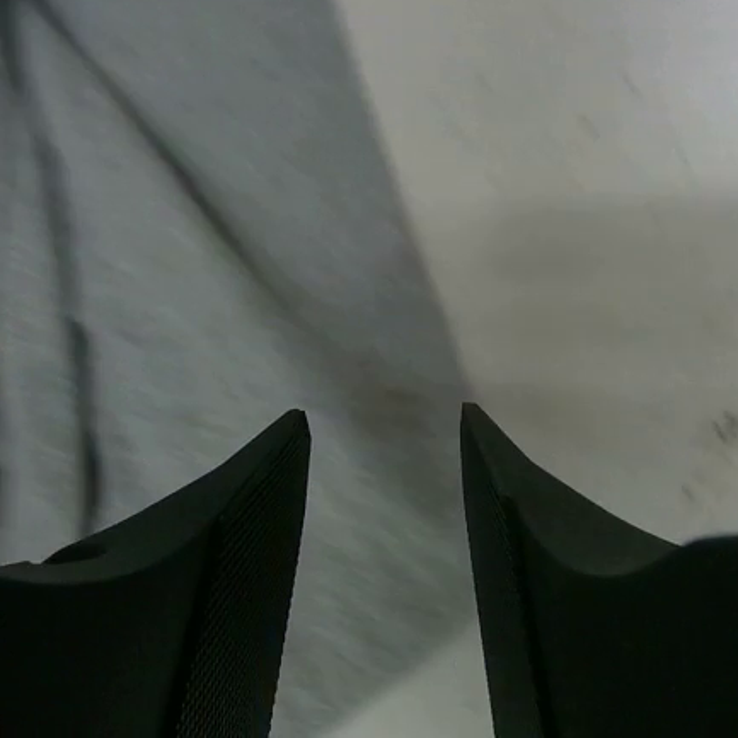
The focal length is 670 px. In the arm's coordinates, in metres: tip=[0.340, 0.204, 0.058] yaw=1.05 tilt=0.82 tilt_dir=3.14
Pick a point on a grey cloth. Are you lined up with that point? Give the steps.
Grey cloth: at (210, 14)
Going straight down, the gripper lands at: (451, 384)
Error right in the picture ≈ -0.070 m
Error up in the picture ≈ 0.103 m
Picture right, in the arm's axes = (cos(yaw), sin(yaw)) = (cos(1.05), sin(1.05)) = (0.498, 0.867)
Picture up, in the arm's axes = (-sin(yaw), cos(yaw)) = (-0.867, 0.498)
Move = error right × picture right + error up × picture up = -0.070 × (0.498, 0.867) + 0.103 × (-0.867, 0.498) = (-0.124, -0.009) m
New position = tip + move = (0.340, 0.204) + (-0.124, -0.009) = (0.216, 0.195) m
Length of the move = √((-0.124)² + (-0.009)²) = 0.124 m
Lined up (within 0.02 m)? 0.124 ≥ 0.02, so no
